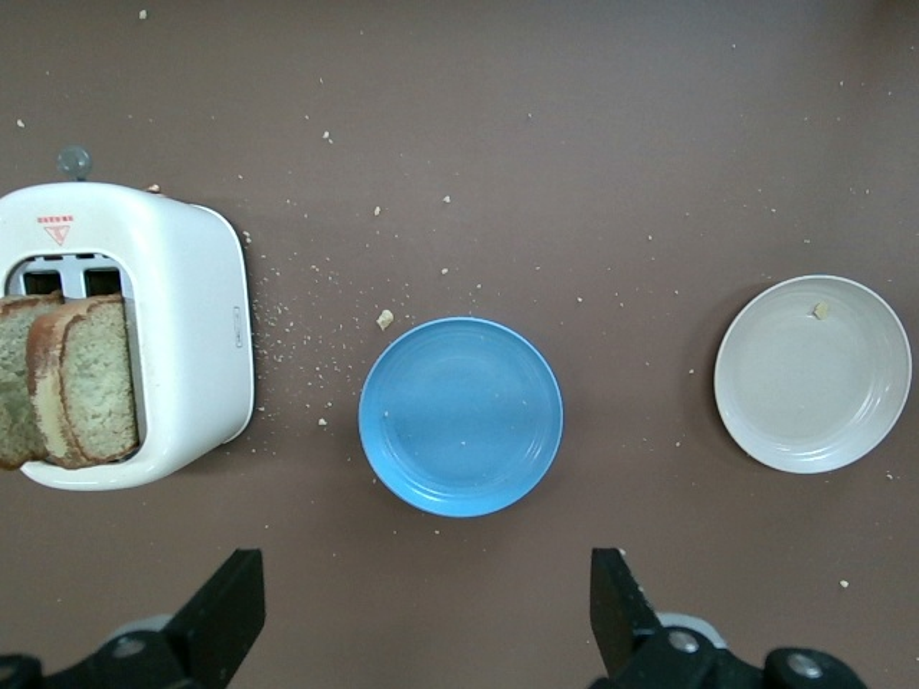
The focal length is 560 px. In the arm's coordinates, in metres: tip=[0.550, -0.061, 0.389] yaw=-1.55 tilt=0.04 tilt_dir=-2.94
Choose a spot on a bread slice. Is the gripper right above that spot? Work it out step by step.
Bread slice: at (81, 388)
Spot straight below the gripper: (451, 362)
Error right in the image ~ -0.226 m
Error up in the image ~ 0.019 m, ignoring height (the point only appears below the landing spot because of the viewpoint)
Image right, in the arm's axes = (cos(yaw), sin(yaw)) = (cos(-1.55), sin(-1.55)) = (0.021, -1.000)
Image up, in the arm's axes = (-sin(yaw), cos(yaw)) = (1.000, 0.021)
Move = error right * image right + error up * image up = -0.226 * (0.021, -1.000) + 0.019 * (1.000, 0.021) = (0.014, 0.226) m
New position = tip + move = (0.550, -0.061) + (0.014, 0.226) = (0.564, 0.165) m
Distance to move = sqrt(0.014**2 + 0.226**2) = 0.226 m
Lined up (within 0.02 m)? 0.226 >= 0.02, so no
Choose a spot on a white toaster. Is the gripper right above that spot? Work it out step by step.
White toaster: at (81, 240)
Spot straight below the gripper: (451, 362)
Error right in the image ~ -0.251 m
Error up in the image ~ 0.113 m
Image right, in the arm's axes = (cos(yaw), sin(yaw)) = (cos(-1.55), sin(-1.55)) = (0.021, -1.000)
Image up, in the arm's axes = (-sin(yaw), cos(yaw)) = (1.000, 0.021)
Move = error right * image right + error up * image up = -0.251 * (0.021, -1.000) + 0.113 * (1.000, 0.021) = (0.108, 0.253) m
New position = tip + move = (0.550, -0.061) + (0.108, 0.253) = (0.658, 0.192) m
Distance to move = sqrt(0.108**2 + 0.253**2) = 0.275 m
Lined up (within 0.02 m)? 0.275 >= 0.02, so no
